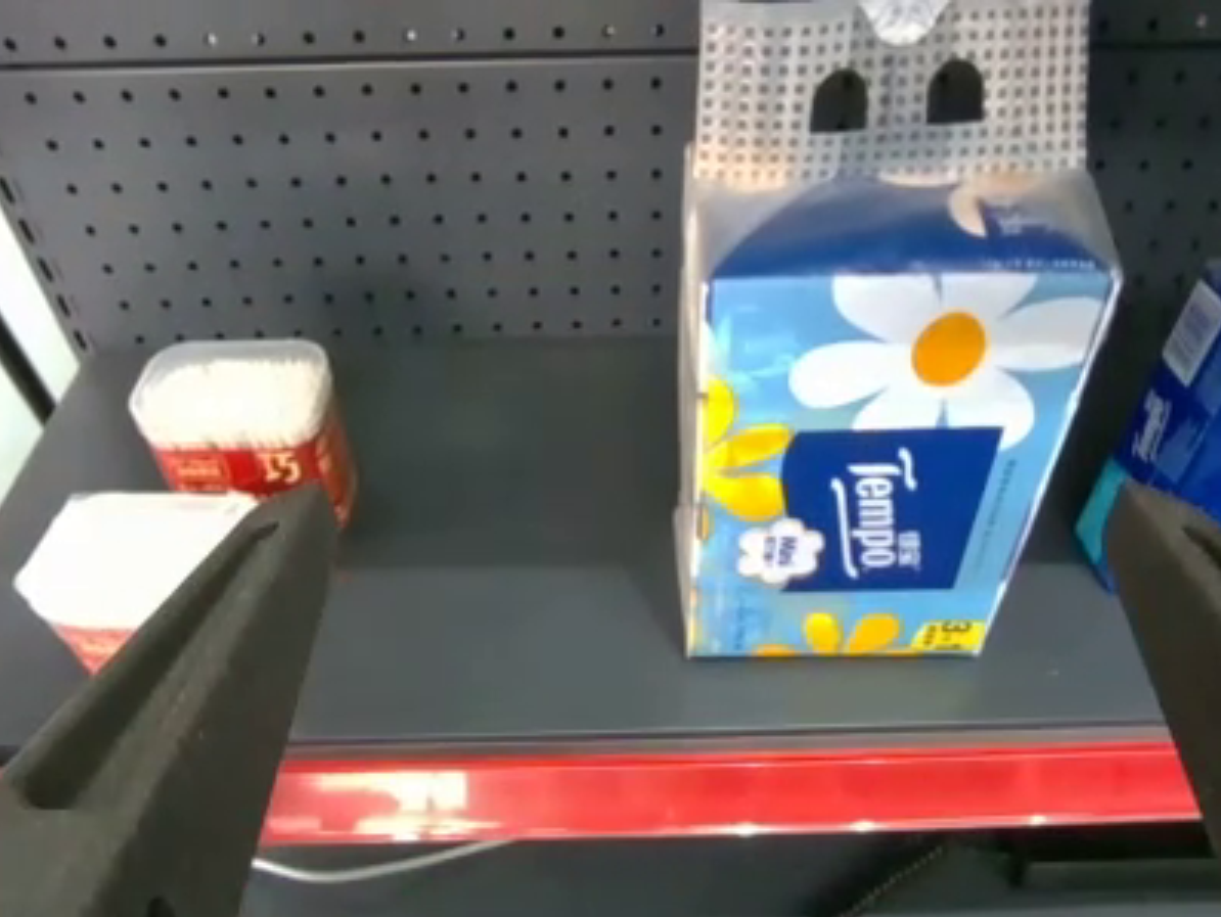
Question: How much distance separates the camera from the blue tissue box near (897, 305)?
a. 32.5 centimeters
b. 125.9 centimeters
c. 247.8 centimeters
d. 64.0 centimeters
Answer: a

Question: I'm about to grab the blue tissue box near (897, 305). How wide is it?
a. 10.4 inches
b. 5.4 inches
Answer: b

